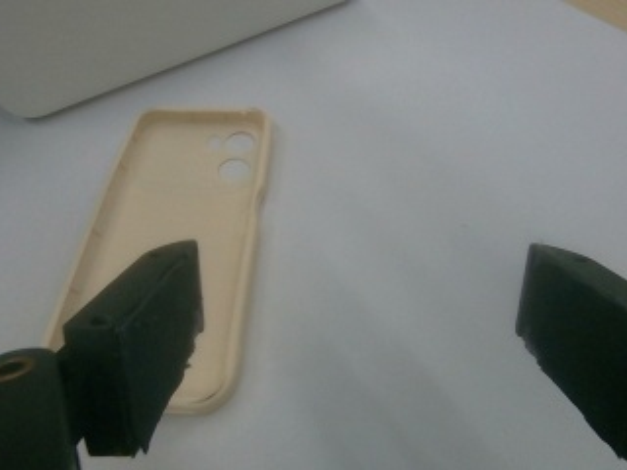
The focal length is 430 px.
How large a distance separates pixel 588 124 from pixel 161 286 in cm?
26.6

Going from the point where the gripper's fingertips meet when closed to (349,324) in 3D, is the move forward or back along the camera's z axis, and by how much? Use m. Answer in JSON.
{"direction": "forward", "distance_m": 0.074}

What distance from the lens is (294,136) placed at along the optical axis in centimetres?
25.0

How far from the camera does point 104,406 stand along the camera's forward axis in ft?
0.22

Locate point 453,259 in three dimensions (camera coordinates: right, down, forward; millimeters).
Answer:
(67, 12, 202)

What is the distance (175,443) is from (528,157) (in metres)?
0.22

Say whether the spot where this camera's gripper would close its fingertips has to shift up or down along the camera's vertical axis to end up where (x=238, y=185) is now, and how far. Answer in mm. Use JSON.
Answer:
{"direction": "up", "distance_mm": 33}

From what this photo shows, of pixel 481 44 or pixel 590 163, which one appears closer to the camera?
pixel 590 163

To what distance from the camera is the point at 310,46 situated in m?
0.30

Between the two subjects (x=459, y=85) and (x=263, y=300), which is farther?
(x=459, y=85)

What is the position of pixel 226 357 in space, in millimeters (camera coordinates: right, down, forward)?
(-36, 51, 178)

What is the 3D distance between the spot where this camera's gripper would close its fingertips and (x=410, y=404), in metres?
0.09

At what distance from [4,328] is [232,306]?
0.10 metres

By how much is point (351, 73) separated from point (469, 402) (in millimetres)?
210

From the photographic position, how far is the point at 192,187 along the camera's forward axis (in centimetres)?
23.0

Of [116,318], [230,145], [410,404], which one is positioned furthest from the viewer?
[230,145]

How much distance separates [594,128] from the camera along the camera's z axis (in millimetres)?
246

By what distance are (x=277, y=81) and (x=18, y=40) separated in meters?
0.14

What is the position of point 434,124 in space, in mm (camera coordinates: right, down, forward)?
(72, -66, 253)

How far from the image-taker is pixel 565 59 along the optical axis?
0.28 m

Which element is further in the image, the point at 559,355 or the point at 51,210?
the point at 51,210

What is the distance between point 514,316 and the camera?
0.609 ft

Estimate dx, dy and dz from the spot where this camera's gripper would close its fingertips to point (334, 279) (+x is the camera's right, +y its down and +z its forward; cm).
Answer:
(-0.1, 1.4, 8.6)

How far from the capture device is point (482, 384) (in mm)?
170

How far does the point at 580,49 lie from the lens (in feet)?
0.94

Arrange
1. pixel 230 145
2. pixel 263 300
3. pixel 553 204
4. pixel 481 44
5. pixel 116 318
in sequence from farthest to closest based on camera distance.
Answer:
pixel 481 44
pixel 230 145
pixel 553 204
pixel 263 300
pixel 116 318

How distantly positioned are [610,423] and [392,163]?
0.590 feet
